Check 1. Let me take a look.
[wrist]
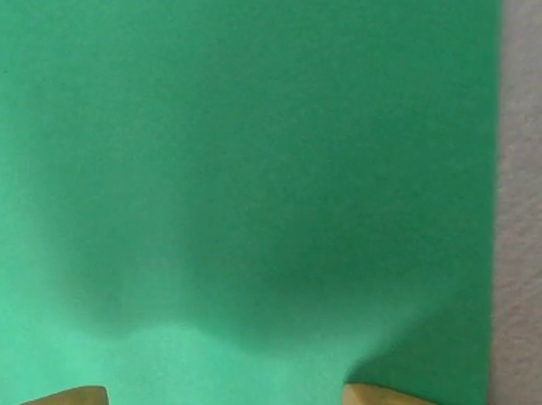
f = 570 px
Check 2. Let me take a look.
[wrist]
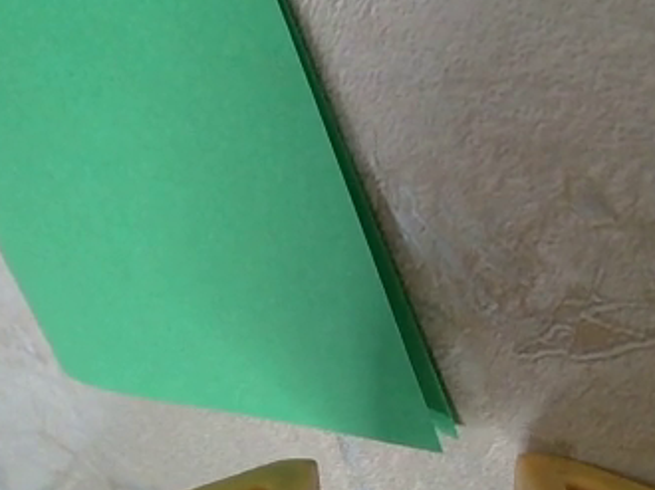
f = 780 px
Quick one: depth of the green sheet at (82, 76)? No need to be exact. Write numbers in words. One hundred ten millimetres
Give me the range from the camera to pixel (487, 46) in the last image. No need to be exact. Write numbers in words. Sixty-four millimetres
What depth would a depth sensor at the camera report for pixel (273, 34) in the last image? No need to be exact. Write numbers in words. Seventy-nine millimetres
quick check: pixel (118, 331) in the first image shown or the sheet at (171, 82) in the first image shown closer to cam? The sheet at (171, 82) in the first image shown
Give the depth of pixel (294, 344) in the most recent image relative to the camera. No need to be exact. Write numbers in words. One hundred eleven millimetres
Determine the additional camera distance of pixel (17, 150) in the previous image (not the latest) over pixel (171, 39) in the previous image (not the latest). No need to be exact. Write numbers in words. Twenty-four millimetres
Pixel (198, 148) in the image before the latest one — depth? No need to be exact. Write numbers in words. Eighty-four millimetres
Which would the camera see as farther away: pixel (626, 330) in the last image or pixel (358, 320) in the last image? Pixel (358, 320) in the last image
